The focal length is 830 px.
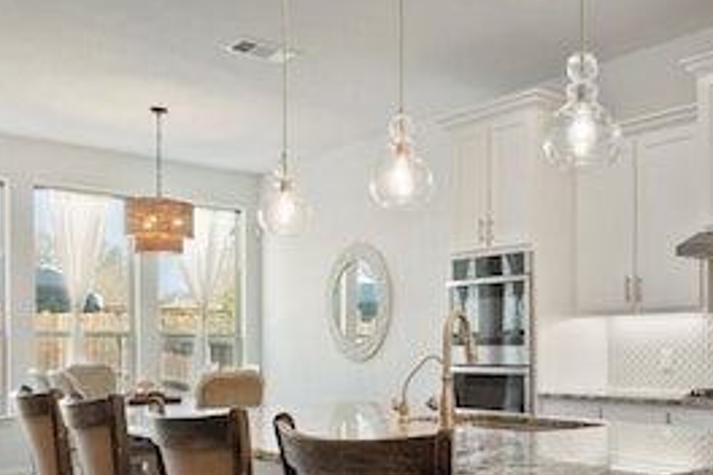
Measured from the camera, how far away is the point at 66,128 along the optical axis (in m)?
7.60

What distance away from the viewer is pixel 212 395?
4.63 m

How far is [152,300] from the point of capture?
8.47m

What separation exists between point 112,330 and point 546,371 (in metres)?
4.81

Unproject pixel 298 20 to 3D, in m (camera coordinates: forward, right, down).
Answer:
(4.91, -0.27, -1.17)

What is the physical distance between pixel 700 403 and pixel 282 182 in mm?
2187

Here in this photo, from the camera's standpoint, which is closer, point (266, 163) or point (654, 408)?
point (654, 408)

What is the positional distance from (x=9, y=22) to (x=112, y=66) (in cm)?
74

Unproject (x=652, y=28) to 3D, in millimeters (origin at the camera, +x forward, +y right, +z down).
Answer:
(4628, 1680, -1186)

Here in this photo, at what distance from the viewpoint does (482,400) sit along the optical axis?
16.7 ft

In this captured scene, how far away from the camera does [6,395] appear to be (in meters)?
7.70

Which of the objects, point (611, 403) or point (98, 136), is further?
point (98, 136)

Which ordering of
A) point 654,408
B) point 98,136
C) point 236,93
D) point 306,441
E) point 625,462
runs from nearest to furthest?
point 306,441
point 625,462
point 654,408
point 236,93
point 98,136

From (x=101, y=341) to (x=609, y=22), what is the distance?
5569mm

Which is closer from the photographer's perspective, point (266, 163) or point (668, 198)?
point (668, 198)

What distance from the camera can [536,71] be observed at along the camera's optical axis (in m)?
5.47

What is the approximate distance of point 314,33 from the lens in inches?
201

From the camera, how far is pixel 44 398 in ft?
9.35

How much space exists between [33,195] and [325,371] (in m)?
2.87

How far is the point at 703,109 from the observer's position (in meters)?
4.06

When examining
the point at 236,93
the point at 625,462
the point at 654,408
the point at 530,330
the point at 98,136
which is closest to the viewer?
the point at 625,462

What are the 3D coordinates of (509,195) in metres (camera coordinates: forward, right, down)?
(5.04, 0.94, -0.25)

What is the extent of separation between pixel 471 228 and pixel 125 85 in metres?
2.62
